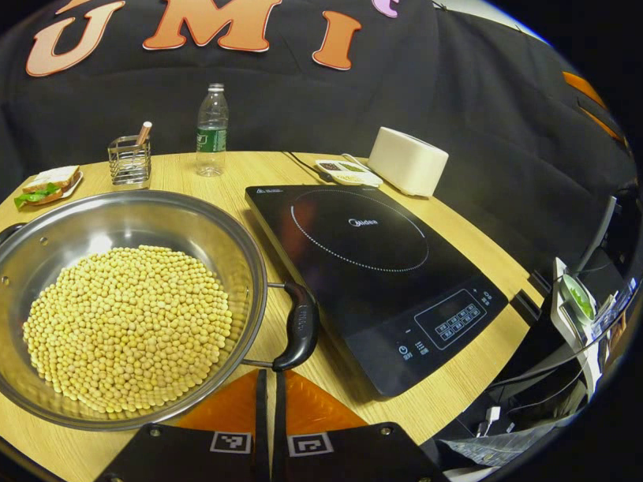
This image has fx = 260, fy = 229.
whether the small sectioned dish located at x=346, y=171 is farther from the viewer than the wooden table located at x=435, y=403 Yes.
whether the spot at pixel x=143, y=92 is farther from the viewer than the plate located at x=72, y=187 Yes.
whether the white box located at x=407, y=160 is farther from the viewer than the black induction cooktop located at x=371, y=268 Yes.
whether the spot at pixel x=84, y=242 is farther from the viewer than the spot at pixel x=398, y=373 Yes.
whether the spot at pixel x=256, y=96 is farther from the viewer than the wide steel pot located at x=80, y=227 Yes.
